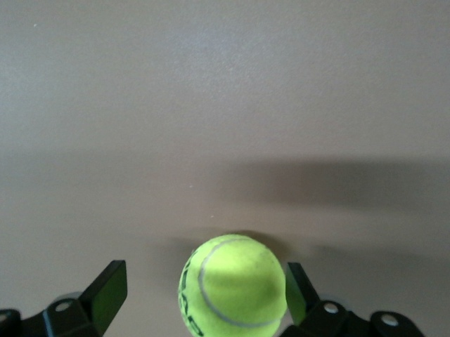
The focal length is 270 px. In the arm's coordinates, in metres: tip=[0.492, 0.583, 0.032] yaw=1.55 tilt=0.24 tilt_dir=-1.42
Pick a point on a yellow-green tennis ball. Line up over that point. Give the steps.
Yellow-green tennis ball: at (232, 289)
Where the gripper would land: (208, 268)
Gap right in the picture ≈ 0.015 m
Gap up in the picture ≈ -0.009 m
Picture right, in the arm's axes = (cos(yaw), sin(yaw)) = (cos(1.55), sin(1.55)) = (0.021, 1.000)
Picture up, in the arm's axes = (-sin(yaw), cos(yaw)) = (-1.000, 0.021)
Move = gap right × picture right + gap up × picture up = 0.015 × (0.021, 1.000) + (-0.009) × (-1.000, 0.021) = (0.009, 0.015) m
New position = tip + move = (0.492, 0.583) + (0.009, 0.015) = (0.501, 0.598) m
Distance to move = √(0.009² + 0.015²) = 0.017 m
Already lined up (within 0.02 m)? 0.017 < 0.02, so yes
